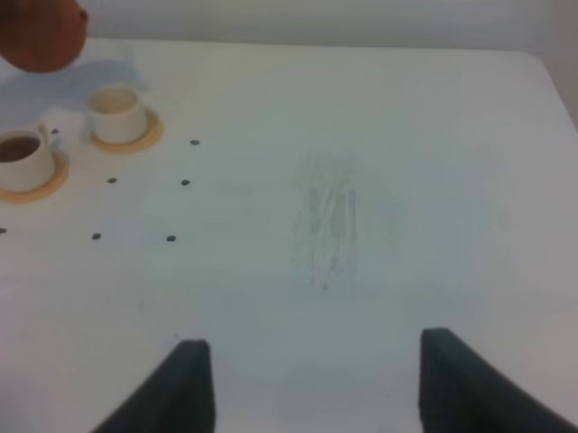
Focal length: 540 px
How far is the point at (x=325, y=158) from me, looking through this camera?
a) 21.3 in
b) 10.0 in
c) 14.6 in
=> a)
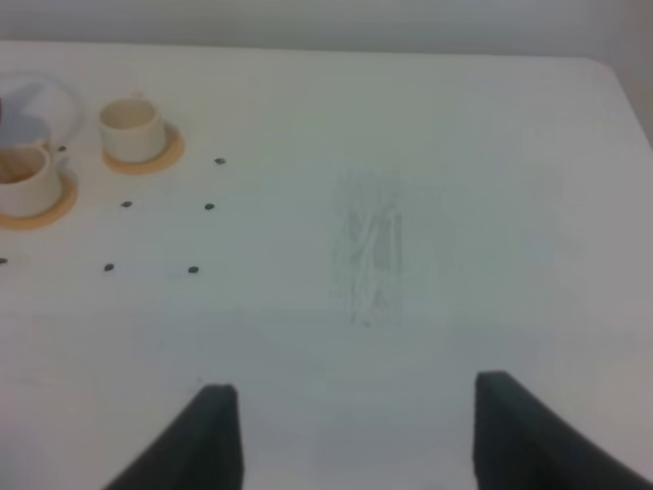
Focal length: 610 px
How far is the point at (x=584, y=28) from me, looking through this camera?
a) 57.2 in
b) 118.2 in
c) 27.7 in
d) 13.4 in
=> c)
